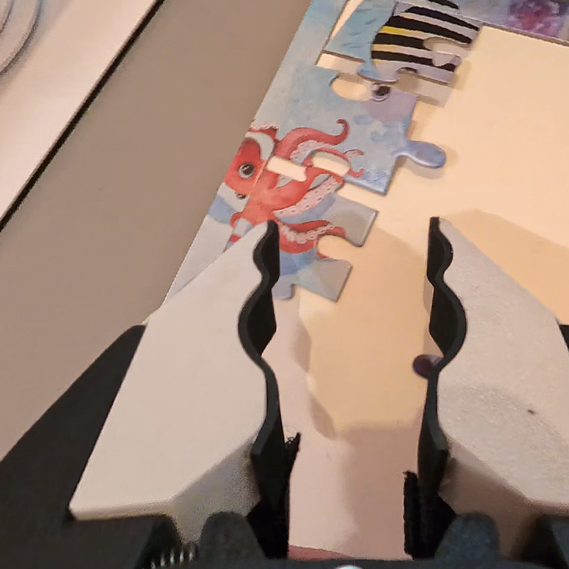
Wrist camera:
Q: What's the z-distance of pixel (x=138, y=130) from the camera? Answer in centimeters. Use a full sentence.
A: From the lens, pixel (x=138, y=130) is about 20.1 centimeters away.
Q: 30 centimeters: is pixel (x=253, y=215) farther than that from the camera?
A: no
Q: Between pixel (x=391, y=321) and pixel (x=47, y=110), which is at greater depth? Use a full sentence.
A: Between pixel (x=391, y=321) and pixel (x=47, y=110), the more distant from the lens is pixel (x=47, y=110).
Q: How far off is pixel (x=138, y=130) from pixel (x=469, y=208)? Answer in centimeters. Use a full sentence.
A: The segment joining pixel (x=469, y=208) and pixel (x=138, y=130) has a length of 13.6 centimeters.
